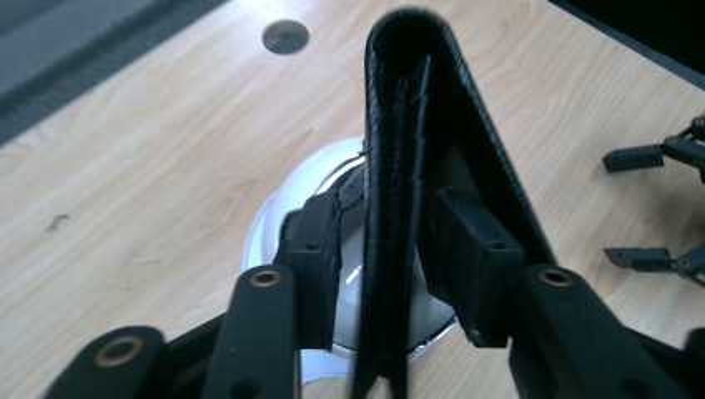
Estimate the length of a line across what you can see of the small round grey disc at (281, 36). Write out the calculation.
Actual span ~ 4.9 cm
Edges: (261, 36), (308, 36)
Apparent span = 308 - 261 = 47 px
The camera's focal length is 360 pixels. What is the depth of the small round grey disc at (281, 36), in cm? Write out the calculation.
Depth = focal length * actual span / apparent span = 360 * 4.9 / 47 = 37.5 cm
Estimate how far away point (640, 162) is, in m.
0.302
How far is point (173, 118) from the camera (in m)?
0.337
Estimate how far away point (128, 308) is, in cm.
27.2
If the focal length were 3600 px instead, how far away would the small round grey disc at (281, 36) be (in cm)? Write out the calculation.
Depth = focal length * actual span / apparent span = 3600 * 4.9 / 47 = 375.3 cm
